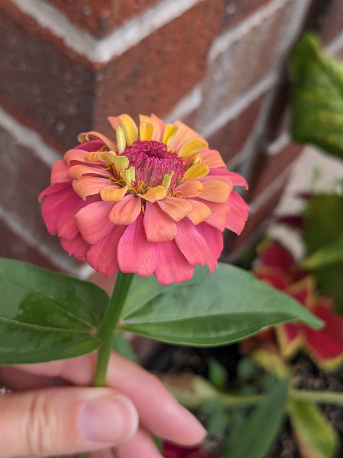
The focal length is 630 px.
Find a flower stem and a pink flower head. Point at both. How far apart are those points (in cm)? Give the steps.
Flower stem: at (111, 325), depth ≈ 19.0 cm
Pink flower head: at (143, 200), depth ≈ 17.2 cm
Gap across the image ≈ 3.8 cm
Depth gap = 19.0 - 17.2 = 1.8 cm
Distance = sqrt(gap across the image^2 + depth gap^2) = sqrt(3.8^2 + 1.8^2) = 4.2 cm
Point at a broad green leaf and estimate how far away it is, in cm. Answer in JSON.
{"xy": [208, 308], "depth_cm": 20.6}
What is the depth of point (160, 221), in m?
0.164
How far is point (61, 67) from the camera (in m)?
0.211
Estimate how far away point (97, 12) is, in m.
0.191
